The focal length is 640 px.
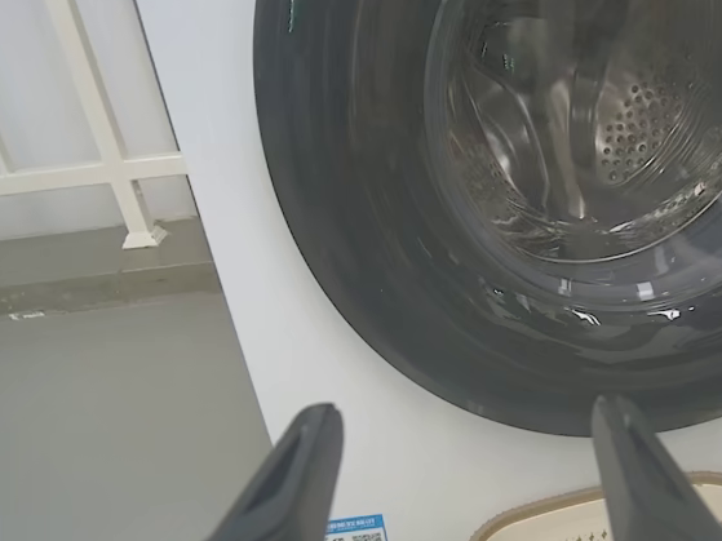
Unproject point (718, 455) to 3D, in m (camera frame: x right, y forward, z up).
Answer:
(0.322, 0.535, -0.169)

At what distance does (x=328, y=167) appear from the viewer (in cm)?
39.2

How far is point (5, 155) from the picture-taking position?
1251 mm

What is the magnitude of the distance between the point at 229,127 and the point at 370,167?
0.084m

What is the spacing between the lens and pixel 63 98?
3.981 ft

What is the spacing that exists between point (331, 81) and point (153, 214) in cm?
101.4

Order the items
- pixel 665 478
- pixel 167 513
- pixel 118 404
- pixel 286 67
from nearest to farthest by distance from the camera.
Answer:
pixel 665 478
pixel 286 67
pixel 167 513
pixel 118 404

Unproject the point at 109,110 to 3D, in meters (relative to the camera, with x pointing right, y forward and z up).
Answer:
(-0.424, 1.207, 0.272)

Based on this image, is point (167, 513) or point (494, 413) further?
point (167, 513)

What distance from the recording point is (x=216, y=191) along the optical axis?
422mm

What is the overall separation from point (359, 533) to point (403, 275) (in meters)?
0.272

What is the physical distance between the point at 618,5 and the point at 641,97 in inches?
2.64

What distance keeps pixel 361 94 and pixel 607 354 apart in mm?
251

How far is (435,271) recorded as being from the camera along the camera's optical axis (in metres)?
0.432

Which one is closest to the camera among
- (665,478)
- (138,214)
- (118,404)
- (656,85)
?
(665,478)

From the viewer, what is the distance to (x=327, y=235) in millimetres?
405

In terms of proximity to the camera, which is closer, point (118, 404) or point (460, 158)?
point (460, 158)

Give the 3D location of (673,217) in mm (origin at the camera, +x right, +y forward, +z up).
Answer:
(241, 472, 42)

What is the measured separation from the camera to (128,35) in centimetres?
114.3

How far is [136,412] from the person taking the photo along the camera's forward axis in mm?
976

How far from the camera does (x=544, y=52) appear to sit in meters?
0.428

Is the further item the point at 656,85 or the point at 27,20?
the point at 27,20
